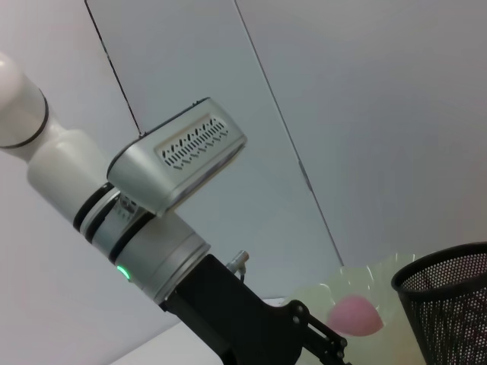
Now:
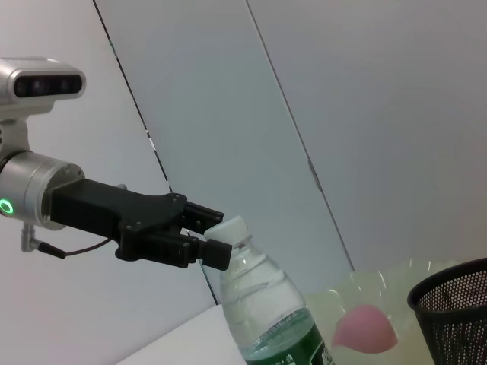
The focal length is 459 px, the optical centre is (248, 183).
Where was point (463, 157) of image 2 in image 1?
[443, 156]
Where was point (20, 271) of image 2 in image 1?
[18, 272]
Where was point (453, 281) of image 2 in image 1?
[433, 267]
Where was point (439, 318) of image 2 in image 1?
[420, 296]
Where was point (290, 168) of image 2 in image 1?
[281, 168]
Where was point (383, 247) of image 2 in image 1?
[370, 242]
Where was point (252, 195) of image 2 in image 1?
[244, 195]
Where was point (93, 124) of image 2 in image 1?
[88, 128]
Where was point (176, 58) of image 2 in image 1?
[170, 64]
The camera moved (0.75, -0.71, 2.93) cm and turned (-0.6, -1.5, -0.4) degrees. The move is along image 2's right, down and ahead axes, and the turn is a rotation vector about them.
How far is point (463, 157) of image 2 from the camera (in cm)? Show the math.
Same point in image 1: (443, 156)
Lens distortion: small
Corrected for the turn = (443, 156) rotated by (0.6, 1.5, 0.4) degrees = (458, 152)
Shift in x = 458 - 463 = -5 px, too small to triangulate
Depth by eye ≈ 49.0 cm
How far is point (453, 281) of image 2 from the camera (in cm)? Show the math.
Same point in image 1: (433, 267)
Lens distortion: small
Corrected for the turn = (433, 267) rotated by (0.6, 1.5, 0.4) degrees = (446, 264)
Shift in y = 264 - 281 = -17 px
Pixels from centre = 264 - 183 = 81 px
Depth = (focal length * move down - pixels from centre * move ahead) / shift = (459 * (-0.71) - 81 * 2.93) / (-17) = (-325.89 - 237.33) / (-17) = -563.22 / (-17) = 33.1 cm
